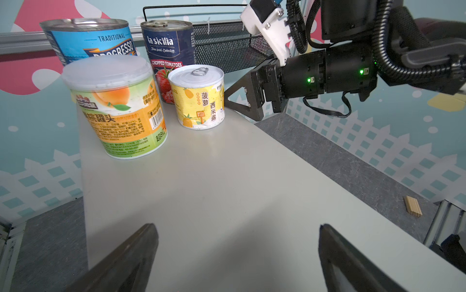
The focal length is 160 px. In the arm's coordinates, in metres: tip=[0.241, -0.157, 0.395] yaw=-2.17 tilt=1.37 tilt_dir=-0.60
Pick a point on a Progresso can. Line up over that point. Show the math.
Progresso can: at (80, 38)
Going straight down, the gripper lands at: (234, 261)
Error right in the image ≈ -0.165 m
Error up in the image ≈ 0.156 m
Image right, in the arm's axes = (cos(yaw), sin(yaw)) = (cos(-2.17), sin(-2.17)) = (-0.564, -0.826)
Image up, in the arm's axes = (-sin(yaw), cos(yaw)) = (0.826, -0.564)
Move = error right · image right + error up · image up = -0.165 · (-0.564, -0.826) + 0.156 · (0.826, -0.564) = (0.222, 0.048) m
New position = tip + move = (0.241, -0.157) + (0.222, 0.048) = (0.463, -0.109) m
Distance to move = √(0.222² + 0.048²) = 0.227 m
Lined up to begin with (within 0.02 m)? 0.227 ≥ 0.02, so no
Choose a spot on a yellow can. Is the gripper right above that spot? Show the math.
Yellow can: at (196, 81)
Going straight down, the gripper lands at: (234, 261)
Error right in the image ≈ -0.050 m
Error up in the image ≈ 0.169 m
Image right, in the arm's axes = (cos(yaw), sin(yaw)) = (cos(-2.17), sin(-2.17)) = (-0.564, -0.826)
Image up, in the arm's axes = (-sin(yaw), cos(yaw)) = (0.826, -0.564)
Move = error right · image right + error up · image up = -0.050 · (-0.564, -0.826) + 0.169 · (0.826, -0.564) = (0.168, -0.054) m
New position = tip + move = (0.241, -0.157) + (0.168, -0.054) = (0.409, -0.211) m
Distance to move = √(0.168² + (-0.054)²) = 0.176 m
Lined up (within 0.02 m)? 0.176 ≥ 0.02, so no
